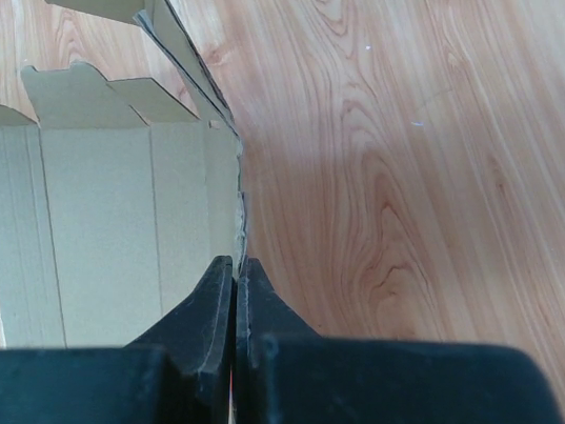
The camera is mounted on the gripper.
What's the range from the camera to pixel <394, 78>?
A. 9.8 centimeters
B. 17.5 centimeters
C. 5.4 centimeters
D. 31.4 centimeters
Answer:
D
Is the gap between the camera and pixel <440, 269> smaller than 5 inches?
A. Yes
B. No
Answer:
B
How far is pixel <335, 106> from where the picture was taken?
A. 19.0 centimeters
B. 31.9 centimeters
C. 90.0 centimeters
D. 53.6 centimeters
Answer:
B
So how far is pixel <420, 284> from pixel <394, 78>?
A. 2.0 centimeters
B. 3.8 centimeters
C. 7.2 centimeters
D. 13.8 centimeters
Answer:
D
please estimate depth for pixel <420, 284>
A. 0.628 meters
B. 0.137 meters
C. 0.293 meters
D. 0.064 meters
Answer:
C
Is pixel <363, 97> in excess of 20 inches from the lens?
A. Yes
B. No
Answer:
B
